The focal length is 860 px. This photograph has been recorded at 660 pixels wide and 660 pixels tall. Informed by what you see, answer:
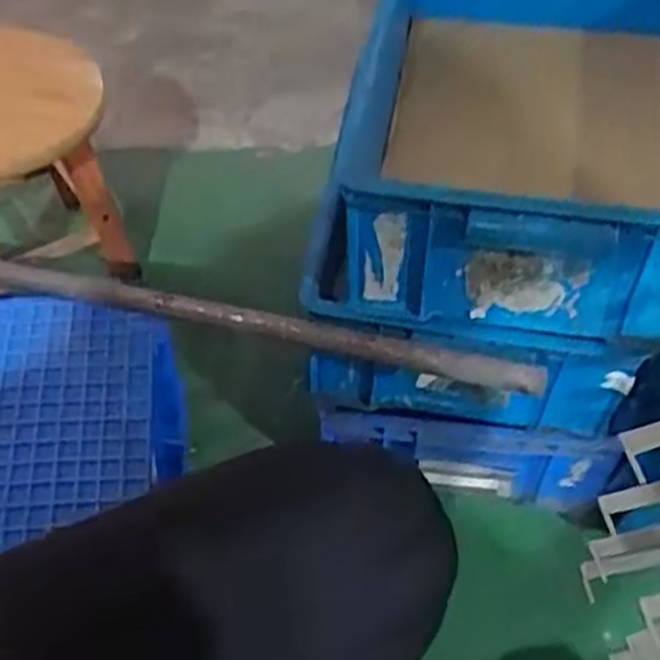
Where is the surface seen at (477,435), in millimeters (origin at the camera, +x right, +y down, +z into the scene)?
(147, 105, 843)

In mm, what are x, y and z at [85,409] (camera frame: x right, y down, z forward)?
(-234, 77, 828)

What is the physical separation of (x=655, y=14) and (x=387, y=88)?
1.110ft

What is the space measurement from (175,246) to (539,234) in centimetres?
79.1

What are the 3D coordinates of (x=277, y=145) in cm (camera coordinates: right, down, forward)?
(-8.1, -28.8, 135.9)

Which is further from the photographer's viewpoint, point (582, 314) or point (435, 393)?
point (435, 393)

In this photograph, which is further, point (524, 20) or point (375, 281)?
point (524, 20)

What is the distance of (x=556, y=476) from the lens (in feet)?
2.85

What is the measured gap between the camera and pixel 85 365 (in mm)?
871

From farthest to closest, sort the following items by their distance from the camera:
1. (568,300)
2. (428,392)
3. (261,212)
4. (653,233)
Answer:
(261,212), (428,392), (568,300), (653,233)

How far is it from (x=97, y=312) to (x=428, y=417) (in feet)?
1.18

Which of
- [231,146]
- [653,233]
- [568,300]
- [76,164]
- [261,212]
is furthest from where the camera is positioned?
[231,146]

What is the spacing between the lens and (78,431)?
2.676ft

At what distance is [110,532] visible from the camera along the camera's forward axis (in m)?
0.39

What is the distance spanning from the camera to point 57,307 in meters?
0.92

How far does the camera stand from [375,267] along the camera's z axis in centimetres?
69.0

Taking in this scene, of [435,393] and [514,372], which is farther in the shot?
[435,393]

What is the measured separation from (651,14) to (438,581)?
0.72 meters

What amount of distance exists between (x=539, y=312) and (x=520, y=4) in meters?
0.34

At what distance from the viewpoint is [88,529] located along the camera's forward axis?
39.3 cm

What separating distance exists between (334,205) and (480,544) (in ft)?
1.33

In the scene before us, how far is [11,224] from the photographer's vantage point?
1.44 m

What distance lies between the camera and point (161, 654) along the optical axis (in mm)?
348
